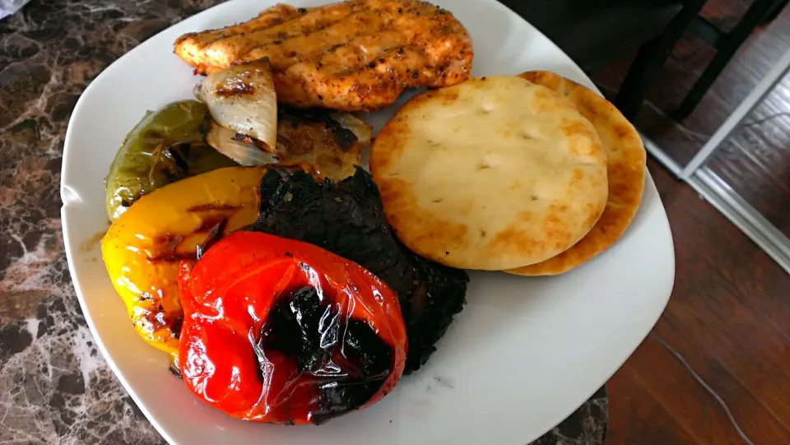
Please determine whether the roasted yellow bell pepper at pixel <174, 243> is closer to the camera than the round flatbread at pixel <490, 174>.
yes

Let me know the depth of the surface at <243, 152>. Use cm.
36.5 centimeters

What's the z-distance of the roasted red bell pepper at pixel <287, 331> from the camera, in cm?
30.1 centimeters

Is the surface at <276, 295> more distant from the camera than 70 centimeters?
no

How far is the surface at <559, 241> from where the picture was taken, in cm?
36.2 centimeters

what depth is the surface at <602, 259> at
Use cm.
37.6 centimeters

